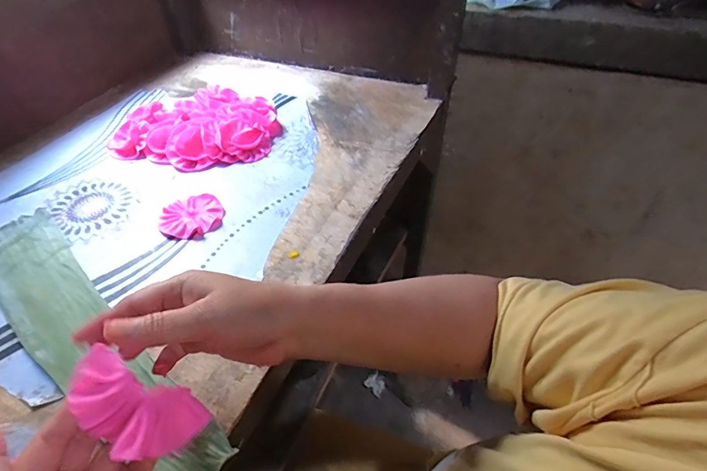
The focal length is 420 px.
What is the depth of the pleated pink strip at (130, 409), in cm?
23.8
